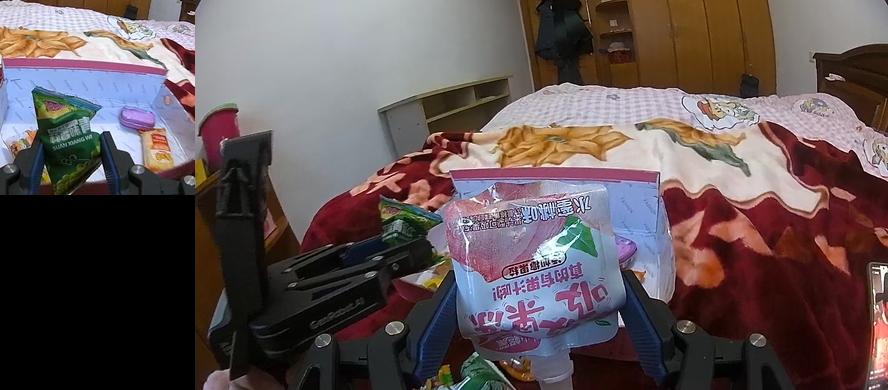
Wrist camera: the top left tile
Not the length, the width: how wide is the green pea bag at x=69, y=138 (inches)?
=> 1.4 inches.
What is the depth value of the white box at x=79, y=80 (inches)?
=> 10.8 inches.
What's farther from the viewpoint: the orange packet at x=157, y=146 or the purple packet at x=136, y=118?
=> The purple packet.
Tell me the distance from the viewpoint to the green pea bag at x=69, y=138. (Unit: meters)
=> 0.100 meters.
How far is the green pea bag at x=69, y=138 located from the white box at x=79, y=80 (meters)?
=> 0.181 meters.
